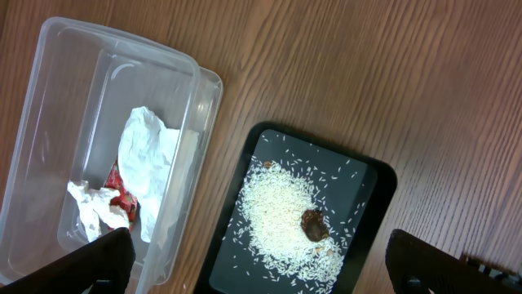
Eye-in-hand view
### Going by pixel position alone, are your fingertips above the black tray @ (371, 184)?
No.

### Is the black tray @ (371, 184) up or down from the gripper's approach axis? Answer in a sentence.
Go down.

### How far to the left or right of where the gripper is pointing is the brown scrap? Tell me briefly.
7.4 centimeters right, roughly.

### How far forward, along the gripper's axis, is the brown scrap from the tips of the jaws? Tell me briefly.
Still 20.9 centimeters.

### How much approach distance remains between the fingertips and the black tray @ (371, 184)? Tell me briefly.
Close to 22.7 centimeters.

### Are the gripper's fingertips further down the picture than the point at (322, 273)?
No.

